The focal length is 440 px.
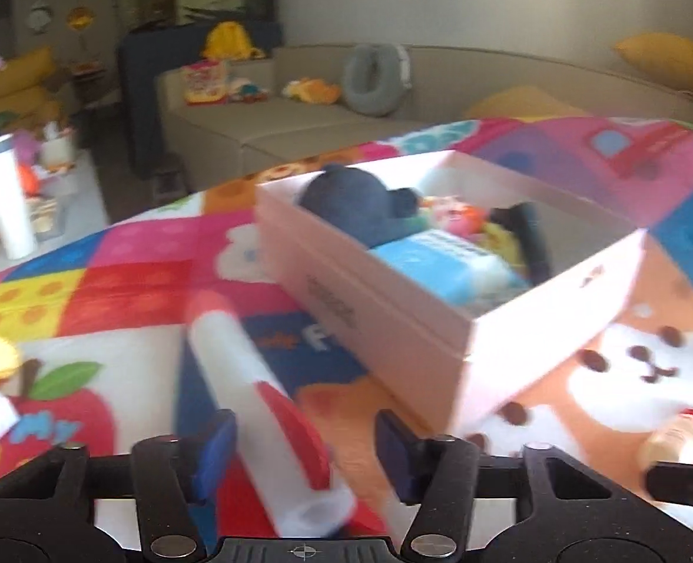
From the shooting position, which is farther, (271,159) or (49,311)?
(271,159)

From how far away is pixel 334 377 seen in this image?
230 mm

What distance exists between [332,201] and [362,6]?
79.36 inches

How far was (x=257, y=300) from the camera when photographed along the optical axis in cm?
29.4

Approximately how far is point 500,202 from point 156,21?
2699 millimetres

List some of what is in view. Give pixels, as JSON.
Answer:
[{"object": "white-and-red tube-shaped toy", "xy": [267, 412]}]

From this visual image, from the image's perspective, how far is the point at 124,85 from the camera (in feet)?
6.897

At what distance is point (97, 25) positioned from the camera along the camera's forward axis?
416.8cm

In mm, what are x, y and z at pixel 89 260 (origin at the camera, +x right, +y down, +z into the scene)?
(-225, -22, 341)

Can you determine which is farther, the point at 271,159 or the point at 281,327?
the point at 271,159

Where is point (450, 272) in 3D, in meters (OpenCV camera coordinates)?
(0.057, -0.005, 0.237)

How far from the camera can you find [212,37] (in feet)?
7.040

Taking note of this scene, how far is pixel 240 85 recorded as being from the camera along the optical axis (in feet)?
6.024

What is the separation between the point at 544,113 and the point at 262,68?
182.2cm

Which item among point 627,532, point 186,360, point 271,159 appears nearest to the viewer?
point 627,532

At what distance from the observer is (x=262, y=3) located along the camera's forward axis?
2.422 metres

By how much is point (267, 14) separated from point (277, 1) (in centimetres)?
11.3

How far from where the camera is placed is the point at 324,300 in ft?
0.834
